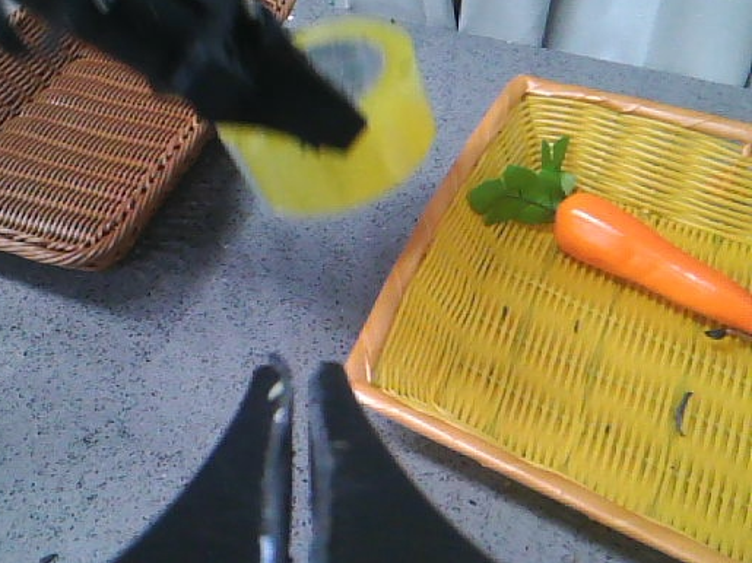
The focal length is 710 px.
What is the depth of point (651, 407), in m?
0.401
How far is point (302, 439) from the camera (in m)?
0.094
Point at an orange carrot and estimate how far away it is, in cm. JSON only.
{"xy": [595, 229], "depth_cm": 44.4}
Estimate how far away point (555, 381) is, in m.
0.415
